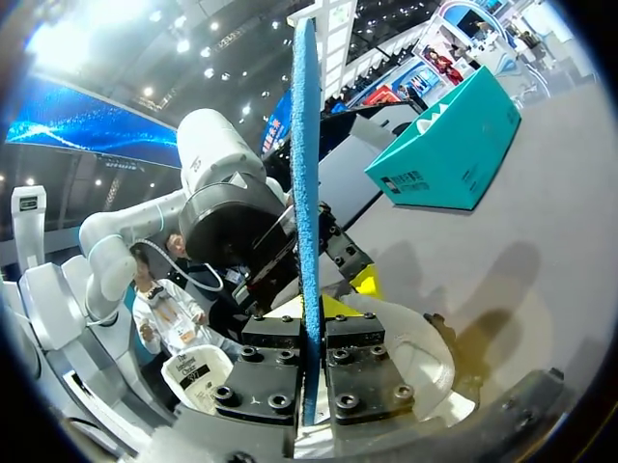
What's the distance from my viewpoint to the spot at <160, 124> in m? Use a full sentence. In this image, the depth of the spot at <160, 124> is roughly 3.951 m.
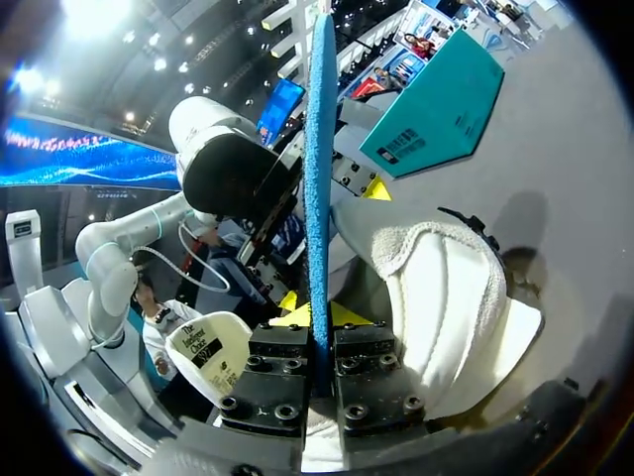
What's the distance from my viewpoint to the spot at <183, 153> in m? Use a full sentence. In this image, the depth of the spot at <183, 153> is roughly 0.124 m.
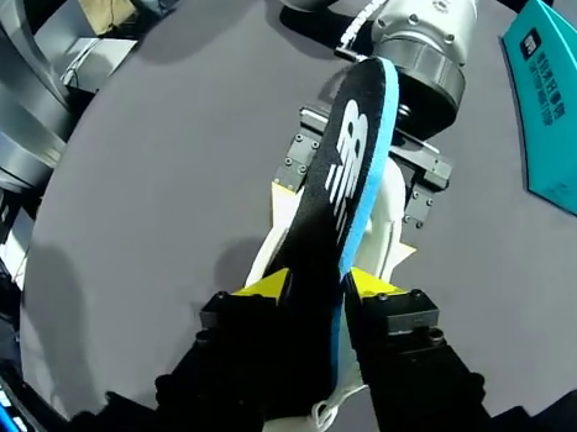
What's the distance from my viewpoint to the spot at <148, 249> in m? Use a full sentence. In this image, the depth of the spot at <148, 249> is roughly 0.235 m.
